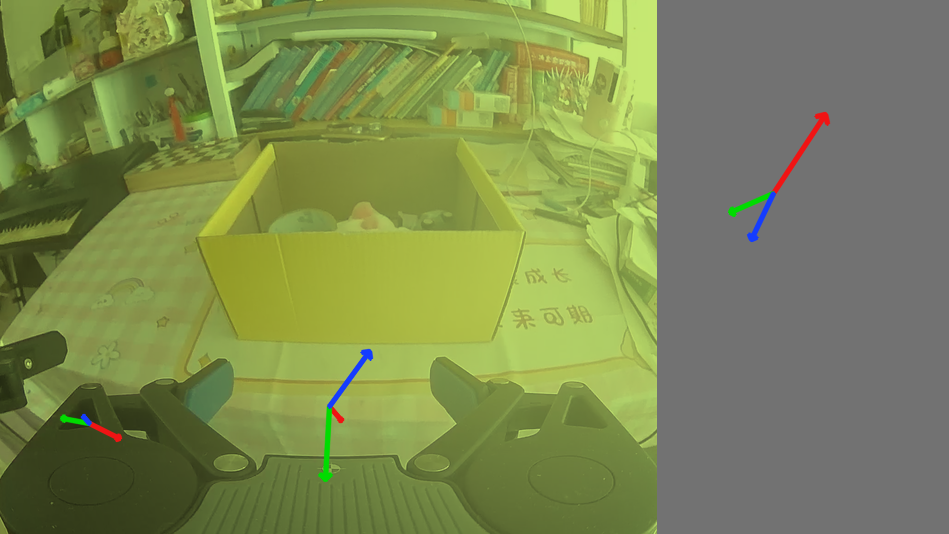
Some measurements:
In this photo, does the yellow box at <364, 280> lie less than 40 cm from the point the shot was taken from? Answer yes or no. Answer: Yes.
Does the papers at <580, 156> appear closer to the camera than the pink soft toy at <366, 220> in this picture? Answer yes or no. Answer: No.
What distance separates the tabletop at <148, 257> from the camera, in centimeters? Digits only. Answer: 44.7
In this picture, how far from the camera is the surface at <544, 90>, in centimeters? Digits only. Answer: 57.8
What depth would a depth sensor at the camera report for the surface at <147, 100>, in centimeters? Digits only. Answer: 89.6
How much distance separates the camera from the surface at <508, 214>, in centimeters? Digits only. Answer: 22.8
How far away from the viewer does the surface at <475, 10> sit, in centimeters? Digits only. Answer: 55.1
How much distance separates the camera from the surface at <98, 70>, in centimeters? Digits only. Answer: 67.8
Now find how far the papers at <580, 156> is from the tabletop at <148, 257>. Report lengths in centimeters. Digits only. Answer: 73.0
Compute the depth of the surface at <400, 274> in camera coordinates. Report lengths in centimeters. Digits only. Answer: 23.8
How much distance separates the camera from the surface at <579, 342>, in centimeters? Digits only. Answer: 25.7
